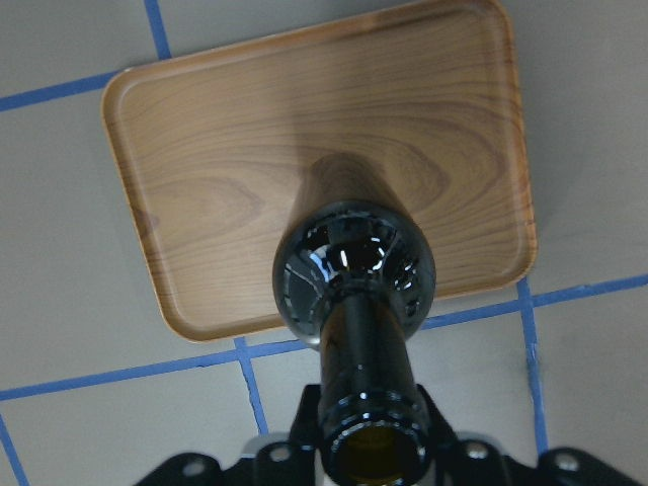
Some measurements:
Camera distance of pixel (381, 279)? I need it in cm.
The camera is 19 cm from pixel (381, 279).
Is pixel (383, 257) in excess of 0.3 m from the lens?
no
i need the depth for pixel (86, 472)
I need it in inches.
It's roughly 17 in from the lens.
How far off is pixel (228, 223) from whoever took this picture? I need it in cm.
Looks like 38 cm.
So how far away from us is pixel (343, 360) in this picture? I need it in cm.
Somewhere near 14 cm.
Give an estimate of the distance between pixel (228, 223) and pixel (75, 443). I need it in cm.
approx 26 cm
